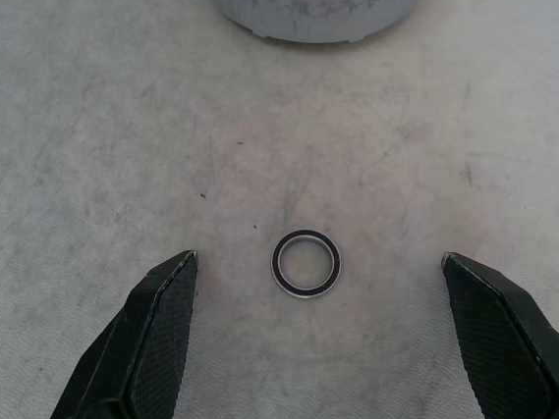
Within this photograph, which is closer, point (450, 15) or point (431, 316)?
point (431, 316)

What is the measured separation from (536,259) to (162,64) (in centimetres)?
13.6

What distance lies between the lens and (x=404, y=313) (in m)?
0.102

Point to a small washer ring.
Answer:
[306,262]

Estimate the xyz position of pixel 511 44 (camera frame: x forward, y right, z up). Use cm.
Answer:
(14.1, 8.5, 6.1)

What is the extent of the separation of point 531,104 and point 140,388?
143 millimetres

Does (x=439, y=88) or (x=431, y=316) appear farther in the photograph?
(x=439, y=88)

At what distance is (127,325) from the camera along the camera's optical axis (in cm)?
7.1

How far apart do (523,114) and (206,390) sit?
5.08 inches

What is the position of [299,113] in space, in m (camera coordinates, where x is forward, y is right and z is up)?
(0.130, 0.007, 0.032)

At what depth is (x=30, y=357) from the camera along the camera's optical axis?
0.099 meters

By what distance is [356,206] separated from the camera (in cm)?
11.5

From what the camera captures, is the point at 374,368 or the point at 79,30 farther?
the point at 79,30

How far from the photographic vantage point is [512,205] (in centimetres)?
11.5

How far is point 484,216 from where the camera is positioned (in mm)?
113

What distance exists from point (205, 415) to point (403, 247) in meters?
0.067

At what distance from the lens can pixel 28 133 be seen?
12.8 cm

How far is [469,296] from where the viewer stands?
8.6 centimetres
